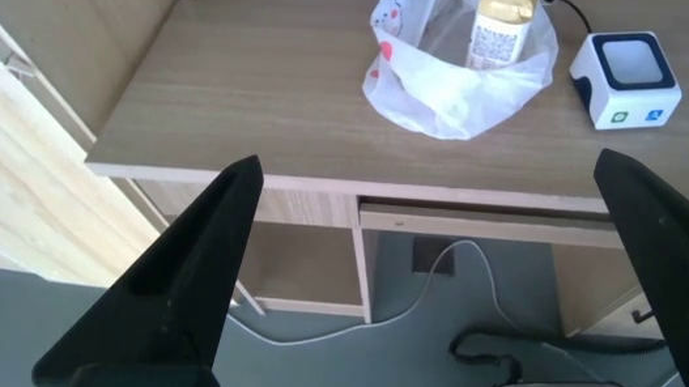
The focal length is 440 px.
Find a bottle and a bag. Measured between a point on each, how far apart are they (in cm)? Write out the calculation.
Bottle: pixel (507, 7), depth ≈ 45.2 cm
Bag: pixel (443, 100), depth ≈ 47.4 cm
Difference across the image ≈ 11.3 cm
Depth difference = 47.4 − 45.2 = 2.2 cm
Distance = √(difference across the image² + depth difference²) = √(11.3² + 2.2²) = 11.5 cm
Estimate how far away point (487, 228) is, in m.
0.589
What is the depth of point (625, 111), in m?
0.513
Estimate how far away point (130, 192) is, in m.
0.641
